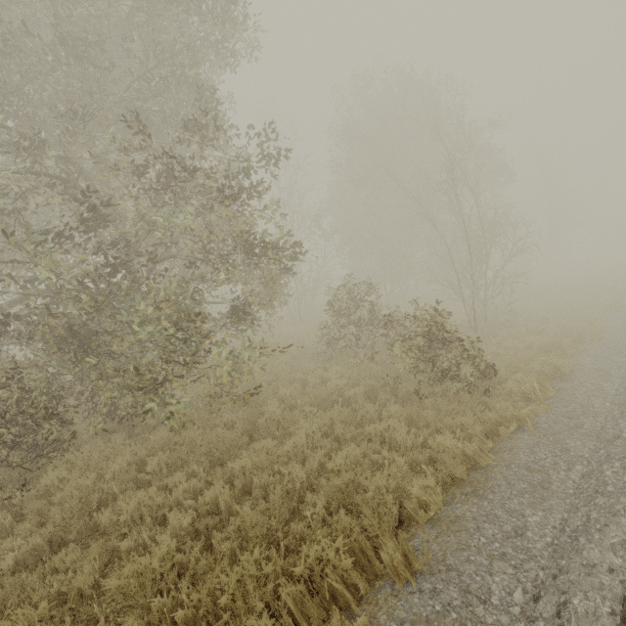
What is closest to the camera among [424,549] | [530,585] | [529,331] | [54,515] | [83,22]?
[530,585]

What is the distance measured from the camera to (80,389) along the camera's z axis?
23.6ft

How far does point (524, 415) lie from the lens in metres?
5.89

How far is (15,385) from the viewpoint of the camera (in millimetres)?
5930

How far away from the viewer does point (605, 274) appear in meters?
27.4

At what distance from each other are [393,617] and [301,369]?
325 inches

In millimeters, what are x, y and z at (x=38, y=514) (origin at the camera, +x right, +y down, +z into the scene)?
(-4818, 3547, 5496)

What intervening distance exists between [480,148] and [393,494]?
79.2 ft

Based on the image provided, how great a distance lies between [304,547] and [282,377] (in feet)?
21.7

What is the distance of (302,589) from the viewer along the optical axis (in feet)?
11.4

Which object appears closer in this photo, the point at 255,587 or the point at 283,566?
the point at 255,587

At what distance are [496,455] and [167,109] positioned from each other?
36.3 feet

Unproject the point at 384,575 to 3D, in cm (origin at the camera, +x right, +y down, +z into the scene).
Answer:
(81, 297, 354)

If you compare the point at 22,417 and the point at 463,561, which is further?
the point at 22,417

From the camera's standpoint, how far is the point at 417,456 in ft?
18.8

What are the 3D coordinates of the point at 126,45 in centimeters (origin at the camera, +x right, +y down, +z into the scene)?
(-536, -770, 901)

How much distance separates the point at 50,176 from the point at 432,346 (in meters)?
9.71

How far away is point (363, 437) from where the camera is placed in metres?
6.47

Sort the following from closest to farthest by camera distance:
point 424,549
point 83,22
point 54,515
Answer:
point 424,549
point 54,515
point 83,22

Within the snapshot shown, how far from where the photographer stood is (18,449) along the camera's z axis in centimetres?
666

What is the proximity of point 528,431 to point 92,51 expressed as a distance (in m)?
12.1

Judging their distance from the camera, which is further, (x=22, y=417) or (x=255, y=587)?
(x=22, y=417)

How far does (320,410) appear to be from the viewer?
794 cm
